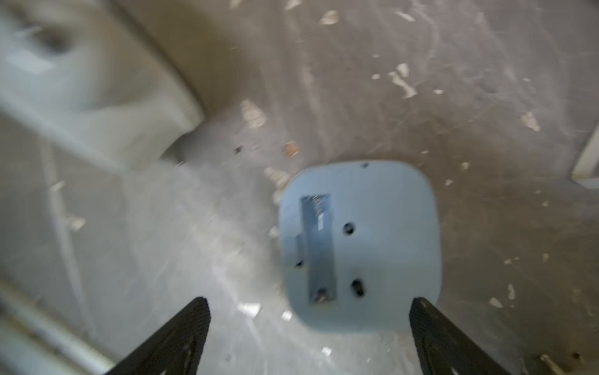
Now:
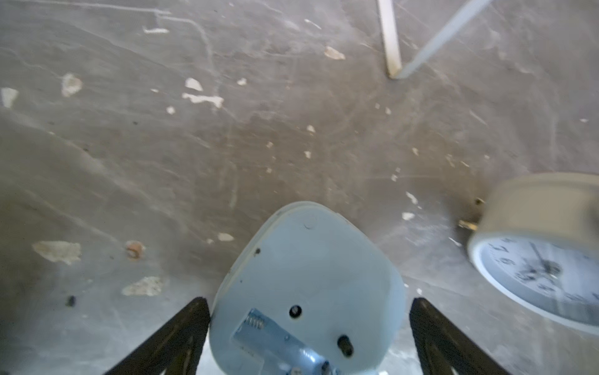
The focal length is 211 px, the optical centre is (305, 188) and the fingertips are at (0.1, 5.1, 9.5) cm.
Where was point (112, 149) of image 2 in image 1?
[323, 76]
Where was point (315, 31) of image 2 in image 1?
[527, 92]
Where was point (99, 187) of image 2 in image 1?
[300, 94]
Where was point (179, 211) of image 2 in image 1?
[332, 148]
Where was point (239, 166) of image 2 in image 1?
[392, 150]
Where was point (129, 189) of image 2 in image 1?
[314, 109]
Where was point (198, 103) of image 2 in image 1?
[396, 85]
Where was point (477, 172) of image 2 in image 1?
[595, 328]
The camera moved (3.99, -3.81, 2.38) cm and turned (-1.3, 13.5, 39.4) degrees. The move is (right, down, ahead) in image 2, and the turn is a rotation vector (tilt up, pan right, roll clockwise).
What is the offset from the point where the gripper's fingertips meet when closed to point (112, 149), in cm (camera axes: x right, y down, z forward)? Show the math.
Match in image 1: (323, 76)
Lens distortion: small
Without the rotation = (323, 76) rotated by (1.3, -13.5, -39.4) degrees = (195, 96)
Disparity in x = 195 - 112 = 83 px
Pixels from centre = 195 - 305 = -110 px
Depth = (focal length · move right - pixels from centre · move ahead) / disparity = (211 · 3.99 - (-110) · 2.38) / 83 = (841.89 - (-261.8)) / 83 = 1103.69 / 83 = 13.3 cm
Right of the camera ≈ -12.2 cm
Down from the camera ≈ -2.3 cm
From the fingertips = (right, down, depth) - fingertips = (-12.2, -2.3, 13.3) - (0.1, 5.1, 9.5) = (-12.3, -7.4, 3.8) cm
If I closed now, would that point be between the fingertips? no
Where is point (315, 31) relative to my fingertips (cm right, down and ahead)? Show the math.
Match in image 1: (527, 92)
Lens distortion: small, but non-square pixels can throw off triangulation
Depth by eye ≈ 15.7 cm
Right of the camera ≈ 0.7 cm
Down from the camera ≈ -10.9 cm
From the fingertips = (right, down, depth) - fingertips = (0.7, -10.9, 15.7) - (0.1, 5.1, 9.5) = (0.6, -16.0, 6.2) cm
If I closed now, would that point be between the fingertips? no
